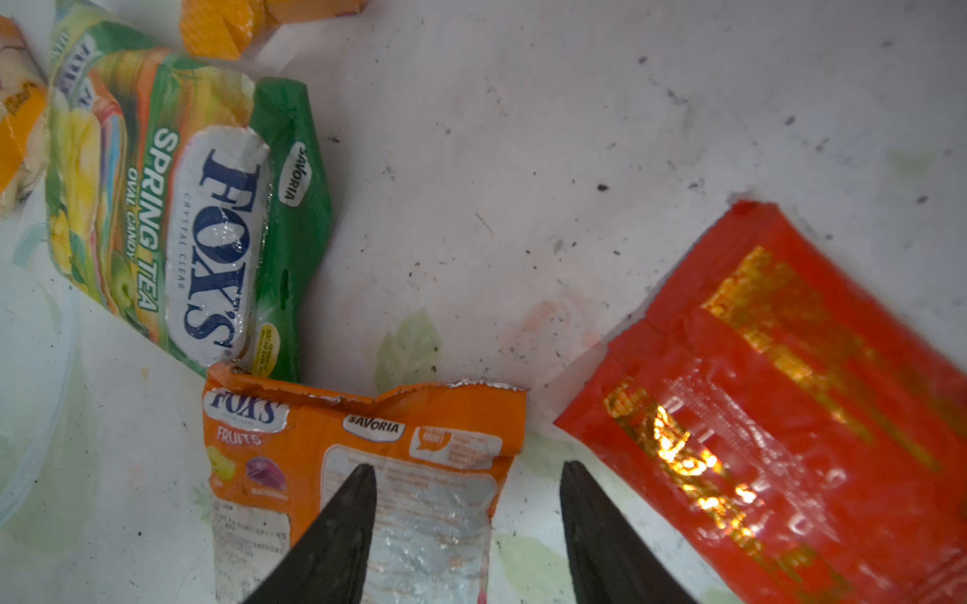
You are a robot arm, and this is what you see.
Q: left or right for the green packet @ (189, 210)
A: left
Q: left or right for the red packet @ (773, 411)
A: right
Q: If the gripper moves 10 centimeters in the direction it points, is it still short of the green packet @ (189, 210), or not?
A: No
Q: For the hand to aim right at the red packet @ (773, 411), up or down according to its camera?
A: up
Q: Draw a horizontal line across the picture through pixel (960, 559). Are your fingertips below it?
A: No
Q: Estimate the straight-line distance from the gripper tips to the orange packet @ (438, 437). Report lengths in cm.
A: 1.9
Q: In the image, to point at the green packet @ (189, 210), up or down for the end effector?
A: up
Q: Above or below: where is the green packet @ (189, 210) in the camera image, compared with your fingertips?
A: Above
